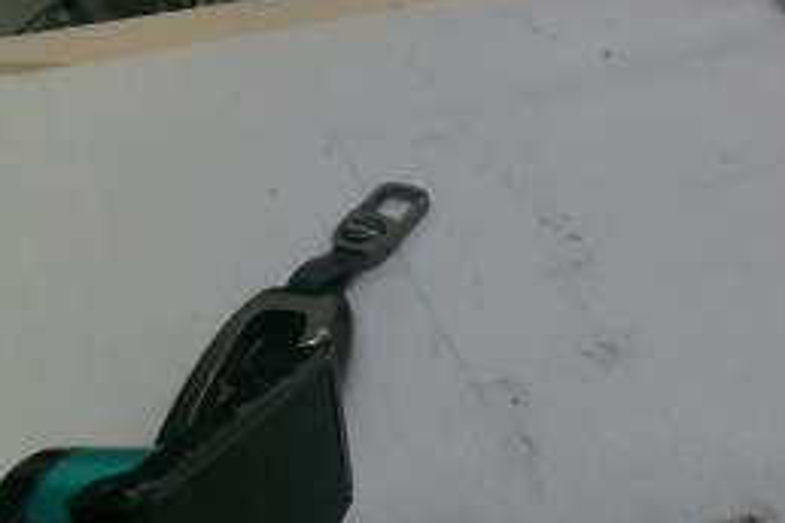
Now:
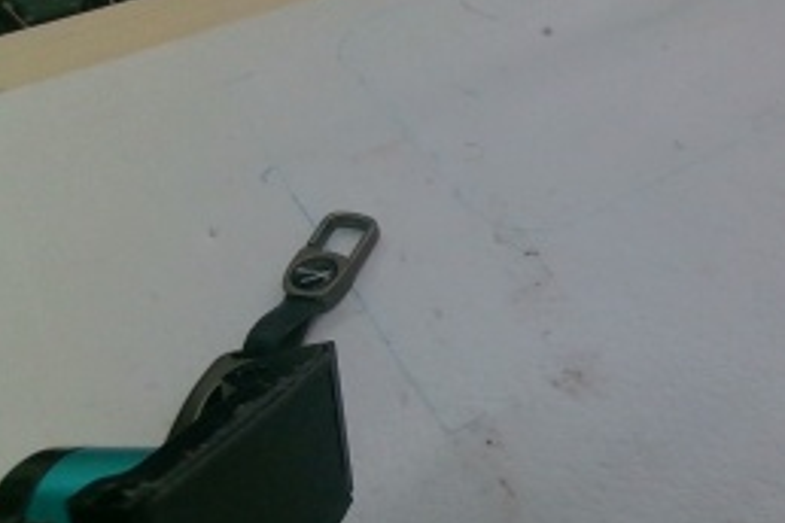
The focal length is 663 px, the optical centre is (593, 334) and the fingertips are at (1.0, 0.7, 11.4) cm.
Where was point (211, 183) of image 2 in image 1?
[274, 149]
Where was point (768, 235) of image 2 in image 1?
out of view
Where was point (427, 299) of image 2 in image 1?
[469, 267]
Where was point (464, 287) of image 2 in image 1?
[505, 260]
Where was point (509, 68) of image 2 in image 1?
[568, 80]
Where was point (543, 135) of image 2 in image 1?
[595, 138]
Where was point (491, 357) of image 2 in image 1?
[526, 324]
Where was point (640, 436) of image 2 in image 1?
[668, 410]
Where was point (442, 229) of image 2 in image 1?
[490, 208]
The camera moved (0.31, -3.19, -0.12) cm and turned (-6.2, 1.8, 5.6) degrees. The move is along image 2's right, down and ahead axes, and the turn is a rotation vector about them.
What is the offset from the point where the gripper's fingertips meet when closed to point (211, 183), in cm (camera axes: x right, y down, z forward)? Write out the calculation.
In image 1: (274, 149)
Lens distortion: small
Corrected for the turn = (274, 149) rotated by (6.2, -1.8, -5.6) degrees = (215, 101)
Shift in y = 101 - 183 = -82 px
Pixels from centre = 101 - 334 = -233 px
Depth = (focal length * move down - pixels from centre * move ahead) / shift = (663 * (-3.19) - (-233) * (-0.12)) / (-82) = (-2114.97 - 27.96) / (-82) = -2142.93 / (-82) = 26.1 cm
Right of the camera: about -15.2 cm
Down from the camera: about -6.0 cm
From the fingertips = (right, down, depth) - fingertips = (-15.2, -6.0, 26.1) - (1.0, 0.7, 11.4) = (-16.2, -6.7, 14.7) cm
Between the fingers? no
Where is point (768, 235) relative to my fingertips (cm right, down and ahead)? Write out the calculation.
In image 1: out of view, so can't triangulate
Estimated depth: about 25.1 cm
Right of the camera = (x - centre x) * depth / focal length = (768 - 593) * 25.1 / 663 = 6.6 cm
Down from the camera = (y - centre y) * depth / focal length = (235 - 334) * 25.1 / 663 = -3.7 cm
From the fingertips = (right, down, depth) - fingertips = (6.6, -3.7, 25.1) - (1.0, 0.7, 11.4) = (5.6, -4.4, 13.7) cm
Between the fingers? no
